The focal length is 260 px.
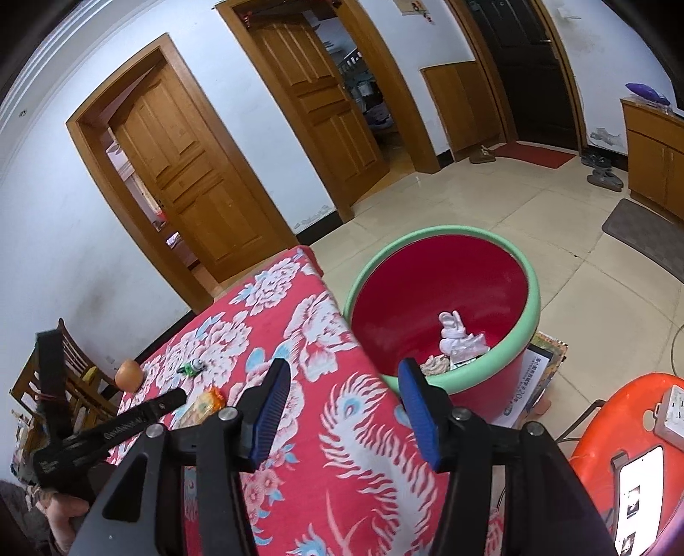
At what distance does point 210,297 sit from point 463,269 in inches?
83.23

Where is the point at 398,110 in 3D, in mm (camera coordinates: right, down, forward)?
(450, -1518, 1697)

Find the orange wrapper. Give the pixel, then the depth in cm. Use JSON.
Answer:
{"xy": [205, 404], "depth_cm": 24.7}

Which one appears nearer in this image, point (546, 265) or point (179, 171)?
point (546, 265)

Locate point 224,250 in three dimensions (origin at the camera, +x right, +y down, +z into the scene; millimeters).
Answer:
(-1010, -402, 2057)

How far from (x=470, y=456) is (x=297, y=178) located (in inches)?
71.98

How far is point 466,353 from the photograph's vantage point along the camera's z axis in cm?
41.8

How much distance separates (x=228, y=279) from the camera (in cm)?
218.7

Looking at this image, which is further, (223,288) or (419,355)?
(223,288)

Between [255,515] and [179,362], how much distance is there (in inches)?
13.32

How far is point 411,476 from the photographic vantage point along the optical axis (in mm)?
137

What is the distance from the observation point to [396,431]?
16.6cm

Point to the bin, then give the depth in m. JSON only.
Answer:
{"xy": [443, 300], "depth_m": 0.430}

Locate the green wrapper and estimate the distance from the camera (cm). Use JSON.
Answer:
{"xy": [193, 367], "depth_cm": 32.7}

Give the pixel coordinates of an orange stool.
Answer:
[633,449]

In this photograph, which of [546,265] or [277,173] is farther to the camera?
[277,173]

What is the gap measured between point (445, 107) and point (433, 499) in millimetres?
2413

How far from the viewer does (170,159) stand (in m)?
1.50

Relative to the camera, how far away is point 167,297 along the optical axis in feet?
5.53

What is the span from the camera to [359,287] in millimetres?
366

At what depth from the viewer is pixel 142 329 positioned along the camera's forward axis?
1708 mm
